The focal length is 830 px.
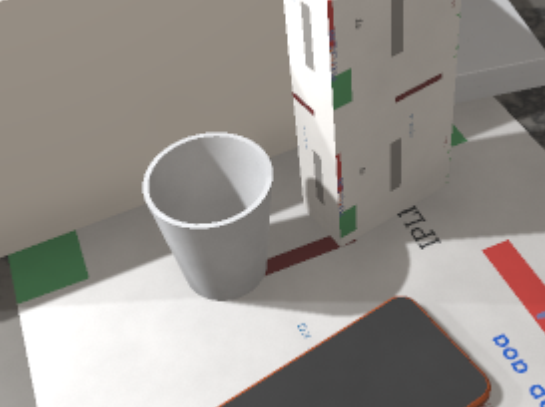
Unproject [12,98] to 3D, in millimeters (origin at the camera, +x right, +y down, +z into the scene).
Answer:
(-143, -58, 457)

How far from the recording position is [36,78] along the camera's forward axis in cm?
45.4

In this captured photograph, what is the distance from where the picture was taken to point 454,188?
1.766ft

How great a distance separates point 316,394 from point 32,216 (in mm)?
208

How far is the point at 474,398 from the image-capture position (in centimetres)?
43.5

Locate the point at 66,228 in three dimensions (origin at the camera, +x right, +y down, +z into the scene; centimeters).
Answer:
(-13.2, 1.5, 54.0)

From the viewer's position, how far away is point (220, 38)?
48.5 centimetres

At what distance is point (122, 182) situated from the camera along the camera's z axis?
533 mm

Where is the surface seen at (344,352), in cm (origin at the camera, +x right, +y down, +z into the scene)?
(3.8, 7.8, 45.8)

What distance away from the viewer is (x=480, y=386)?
43.8 centimetres

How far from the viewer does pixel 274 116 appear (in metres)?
0.547

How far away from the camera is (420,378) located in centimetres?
44.4

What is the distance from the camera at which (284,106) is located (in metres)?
0.544
